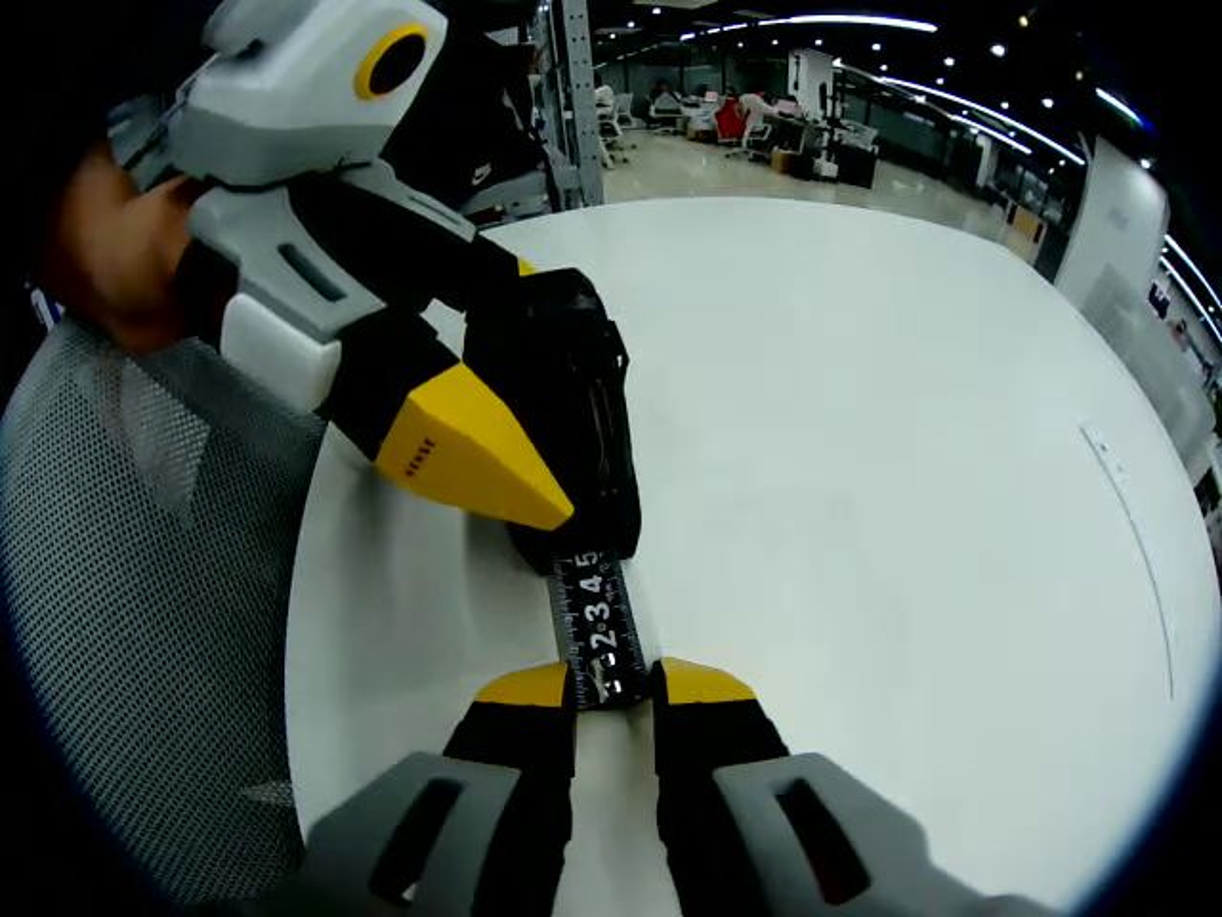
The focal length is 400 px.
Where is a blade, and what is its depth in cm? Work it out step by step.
Pixel: (592, 623)
Edges: (566, 638), (635, 621)
Size in the image = √((635 − 566)² + (638 − 621)²) = 71 px
Actual size ≈ 2.2 cm
Depth = focal length × actual size / size in the image = 400 × 2.2 / 71 = 12.4 cm
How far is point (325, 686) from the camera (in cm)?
11.8
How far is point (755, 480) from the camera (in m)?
0.165
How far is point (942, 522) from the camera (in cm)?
14.4
